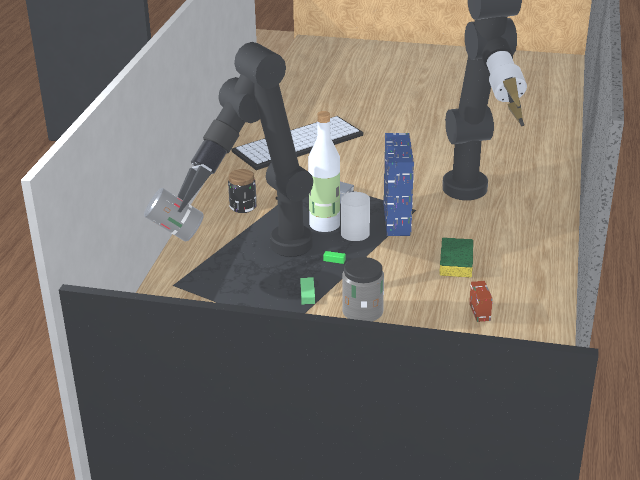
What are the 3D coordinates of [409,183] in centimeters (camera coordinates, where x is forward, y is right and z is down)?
(255.0, 21.1, -13.3)

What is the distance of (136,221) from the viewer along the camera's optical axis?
9.292ft

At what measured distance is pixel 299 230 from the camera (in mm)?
2548

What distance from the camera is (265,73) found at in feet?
7.444

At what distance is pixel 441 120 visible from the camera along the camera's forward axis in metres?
3.162

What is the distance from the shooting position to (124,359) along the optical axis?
211.9 cm

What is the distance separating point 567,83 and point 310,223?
1154 mm

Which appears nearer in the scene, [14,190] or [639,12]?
[14,190]

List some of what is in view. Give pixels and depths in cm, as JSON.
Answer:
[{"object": "sponge", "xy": [456, 257], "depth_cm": 248.6}, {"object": "jar", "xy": [242, 191], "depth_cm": 269.0}]

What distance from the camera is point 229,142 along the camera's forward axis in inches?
92.40

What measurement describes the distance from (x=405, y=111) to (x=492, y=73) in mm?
788

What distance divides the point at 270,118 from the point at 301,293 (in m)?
0.392

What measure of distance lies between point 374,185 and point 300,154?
0.846ft

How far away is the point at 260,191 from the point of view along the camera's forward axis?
282.2 cm

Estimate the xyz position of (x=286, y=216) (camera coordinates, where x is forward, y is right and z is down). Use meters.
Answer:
(2.519, -0.078, -0.055)

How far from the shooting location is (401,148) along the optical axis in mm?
2581

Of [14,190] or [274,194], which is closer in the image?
[274,194]
